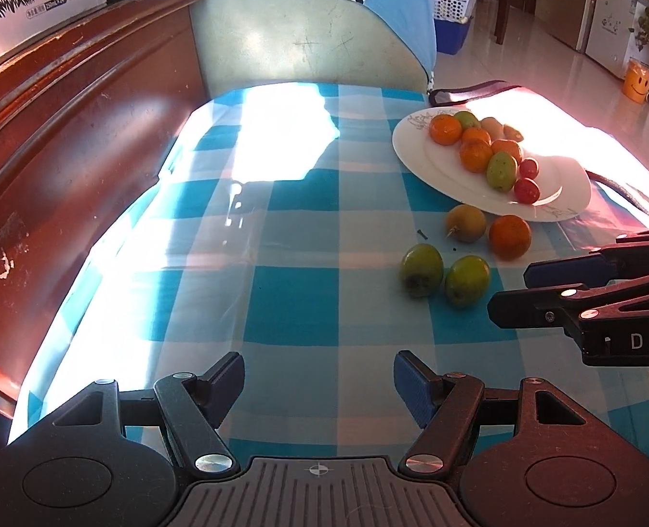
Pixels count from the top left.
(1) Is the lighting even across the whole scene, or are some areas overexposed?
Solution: Some areas are overexposed
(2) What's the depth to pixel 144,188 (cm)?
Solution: 31.5
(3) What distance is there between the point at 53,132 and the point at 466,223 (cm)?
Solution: 29.2
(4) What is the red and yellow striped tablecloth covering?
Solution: The tablecloth is actually blue and white checked, not red and yellow striped, and it covers a table.
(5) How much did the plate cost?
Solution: Can't tell from the photo
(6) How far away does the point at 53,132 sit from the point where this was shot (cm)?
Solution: 17.9
